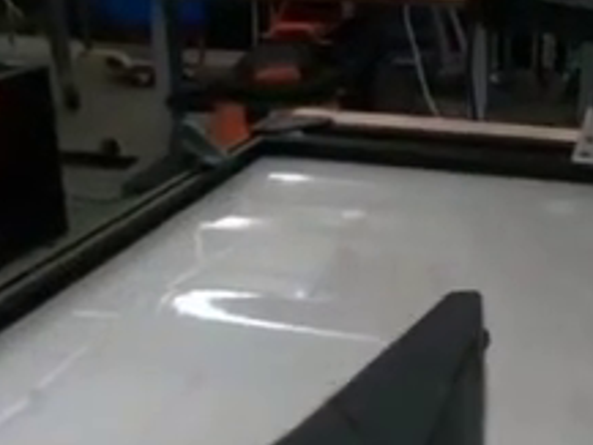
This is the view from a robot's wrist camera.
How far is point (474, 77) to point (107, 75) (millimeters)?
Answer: I'd say 1778 mm.
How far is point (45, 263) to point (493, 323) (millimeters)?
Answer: I'd say 280 mm.
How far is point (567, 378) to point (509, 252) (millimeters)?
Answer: I'd say 168 mm.
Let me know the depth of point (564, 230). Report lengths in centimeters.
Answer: Depth: 63.7 cm.
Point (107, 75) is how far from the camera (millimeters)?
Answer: 4146 mm from the camera.
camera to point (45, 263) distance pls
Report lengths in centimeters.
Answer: The camera is 59.8 cm from point (45, 263).
